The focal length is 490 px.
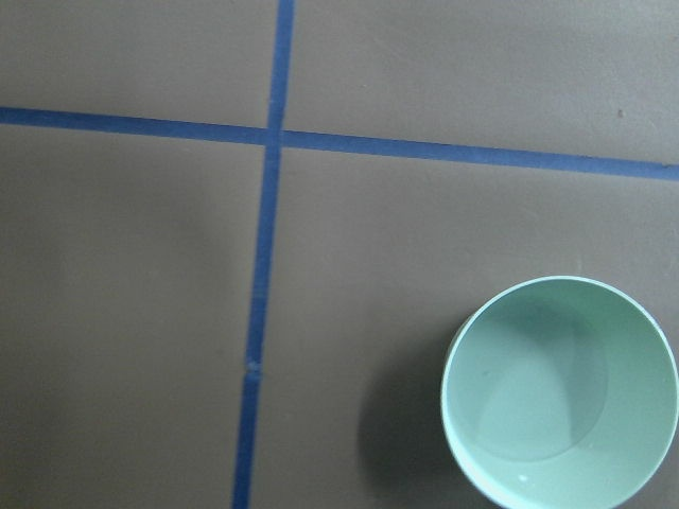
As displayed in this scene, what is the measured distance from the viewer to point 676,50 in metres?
0.300

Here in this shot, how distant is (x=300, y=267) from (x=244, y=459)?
0.115 meters

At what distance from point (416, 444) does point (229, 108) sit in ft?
0.740

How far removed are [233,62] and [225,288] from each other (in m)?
0.133

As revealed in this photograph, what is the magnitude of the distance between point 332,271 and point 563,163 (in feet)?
0.503

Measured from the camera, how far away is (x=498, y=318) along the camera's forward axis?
287 mm

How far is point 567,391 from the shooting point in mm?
290

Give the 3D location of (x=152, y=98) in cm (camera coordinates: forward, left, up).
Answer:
(28.8, 10.9, 9.3)

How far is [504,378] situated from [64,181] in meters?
0.280

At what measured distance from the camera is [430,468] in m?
0.290

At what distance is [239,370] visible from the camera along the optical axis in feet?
0.937

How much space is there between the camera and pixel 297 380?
0.943 ft

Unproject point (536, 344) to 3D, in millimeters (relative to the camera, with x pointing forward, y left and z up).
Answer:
(289, -115, -51)

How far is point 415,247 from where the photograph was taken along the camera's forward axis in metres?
0.292

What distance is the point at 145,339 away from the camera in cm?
28.4

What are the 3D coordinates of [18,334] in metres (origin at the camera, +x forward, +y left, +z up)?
(0.281, 0.184, -0.044)

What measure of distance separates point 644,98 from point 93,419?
0.377 meters

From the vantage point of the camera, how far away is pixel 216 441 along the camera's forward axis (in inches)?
11.17
